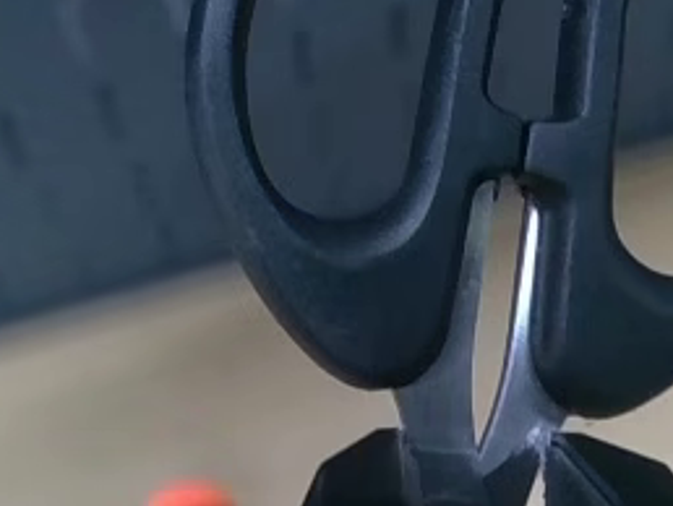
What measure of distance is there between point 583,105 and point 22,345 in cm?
23.0

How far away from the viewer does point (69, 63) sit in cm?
24.2

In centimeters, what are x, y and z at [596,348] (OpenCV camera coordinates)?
(2.4, 0.9, 9.4)

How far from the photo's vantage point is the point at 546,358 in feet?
0.307

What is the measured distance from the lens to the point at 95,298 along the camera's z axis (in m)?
0.298

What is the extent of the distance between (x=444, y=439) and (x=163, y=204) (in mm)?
195

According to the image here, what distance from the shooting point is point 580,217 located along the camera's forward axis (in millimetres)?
93

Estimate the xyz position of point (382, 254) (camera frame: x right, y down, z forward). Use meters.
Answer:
(0.004, 0.000, 0.090)

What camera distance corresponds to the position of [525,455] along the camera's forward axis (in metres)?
0.096

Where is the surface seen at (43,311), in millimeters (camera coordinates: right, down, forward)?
(-83, 17, 299)

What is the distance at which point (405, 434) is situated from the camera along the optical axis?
0.311ft

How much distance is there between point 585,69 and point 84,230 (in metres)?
0.208

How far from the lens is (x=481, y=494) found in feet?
0.316

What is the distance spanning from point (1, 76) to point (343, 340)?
0.576 ft

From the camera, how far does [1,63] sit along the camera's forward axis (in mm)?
238

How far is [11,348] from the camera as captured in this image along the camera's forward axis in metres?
0.292
